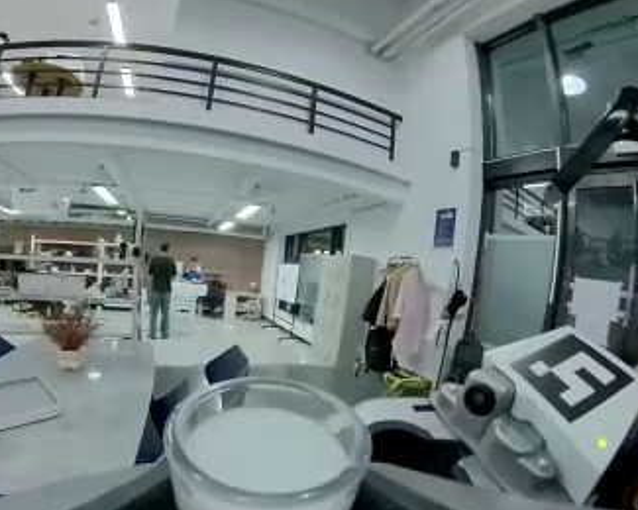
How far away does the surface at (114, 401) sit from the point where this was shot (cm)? 66.6 cm
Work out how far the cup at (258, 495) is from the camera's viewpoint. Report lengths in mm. 49 mm
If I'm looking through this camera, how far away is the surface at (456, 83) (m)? 3.553 m
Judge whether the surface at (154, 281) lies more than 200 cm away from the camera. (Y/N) Y
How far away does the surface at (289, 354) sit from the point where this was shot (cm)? 505.6 cm
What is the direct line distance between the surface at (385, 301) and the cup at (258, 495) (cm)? 348.1 cm
